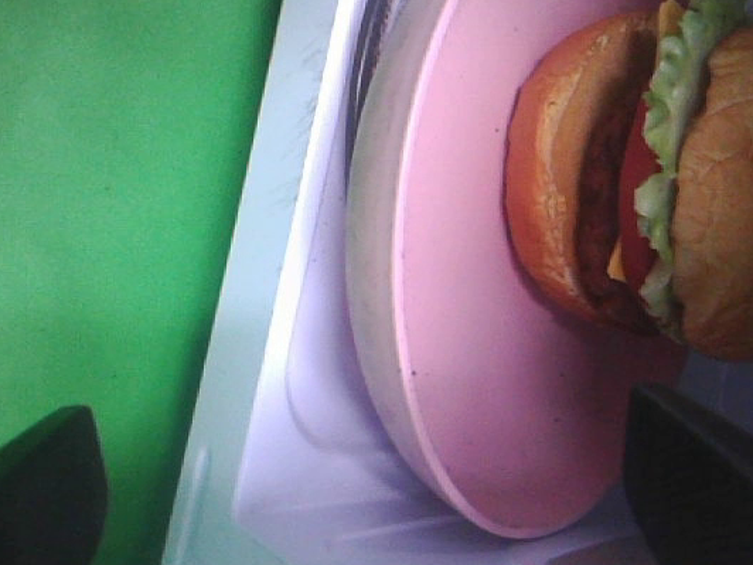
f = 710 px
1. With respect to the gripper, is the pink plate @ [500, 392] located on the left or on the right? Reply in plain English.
Should be right.
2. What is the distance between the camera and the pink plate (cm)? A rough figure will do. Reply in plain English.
The pink plate sits about 25 cm away.
